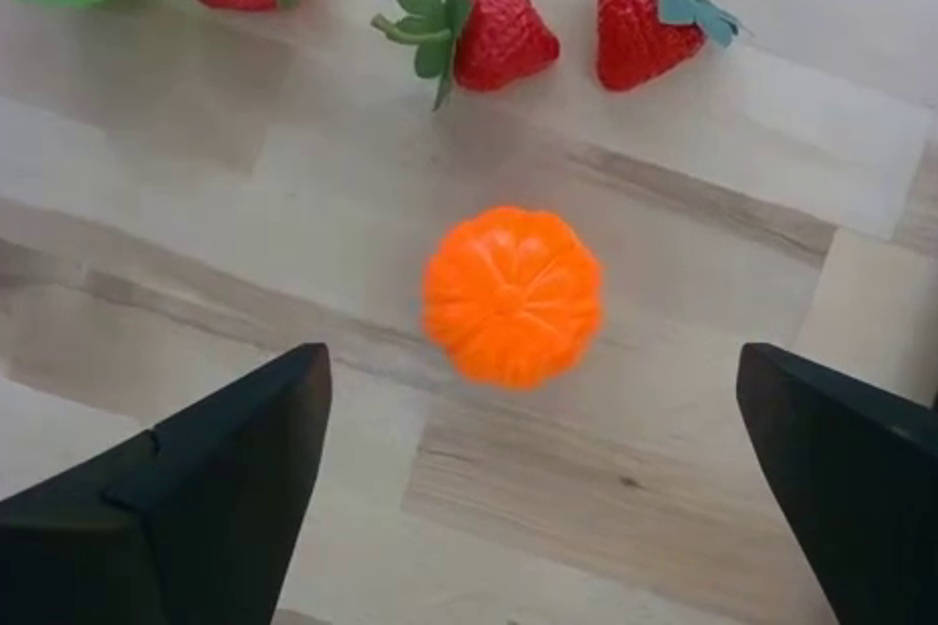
Grasp planning: width of the orange pumpkin at pixel (515,271)?
=> 4.7 cm.
Using depth, how far is the orange pumpkin at pixel (515,271) from the strawberry at pixel (479,33)?
=> 6.6 cm.
